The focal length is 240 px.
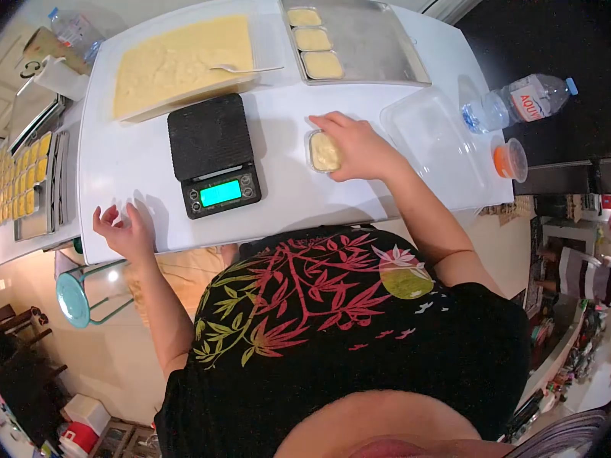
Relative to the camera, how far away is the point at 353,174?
0.333 m

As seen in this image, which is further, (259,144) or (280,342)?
(259,144)

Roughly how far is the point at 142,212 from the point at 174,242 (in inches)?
3.54

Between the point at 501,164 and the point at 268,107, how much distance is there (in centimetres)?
58.6

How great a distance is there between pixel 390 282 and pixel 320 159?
0.764 feet

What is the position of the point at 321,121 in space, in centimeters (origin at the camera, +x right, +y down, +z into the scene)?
(2.6, -17.3, 35.0)

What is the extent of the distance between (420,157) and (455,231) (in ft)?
0.615

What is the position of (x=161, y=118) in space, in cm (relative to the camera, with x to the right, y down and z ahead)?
(-24.3, -19.2, 31.4)

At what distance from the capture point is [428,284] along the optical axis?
0.692 ft

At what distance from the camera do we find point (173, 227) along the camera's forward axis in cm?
36.0

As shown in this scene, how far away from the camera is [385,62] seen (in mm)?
415

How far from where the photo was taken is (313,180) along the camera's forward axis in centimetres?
39.3

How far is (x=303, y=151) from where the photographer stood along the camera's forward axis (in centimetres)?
38.6

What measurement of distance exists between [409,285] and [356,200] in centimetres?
22.3

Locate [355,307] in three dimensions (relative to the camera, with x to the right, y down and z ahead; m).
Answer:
(0.045, 0.070, 0.197)

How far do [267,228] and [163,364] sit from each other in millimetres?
305

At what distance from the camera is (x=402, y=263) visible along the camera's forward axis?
0.756ft

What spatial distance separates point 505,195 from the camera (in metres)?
0.471

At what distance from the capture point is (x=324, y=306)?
20.4 cm
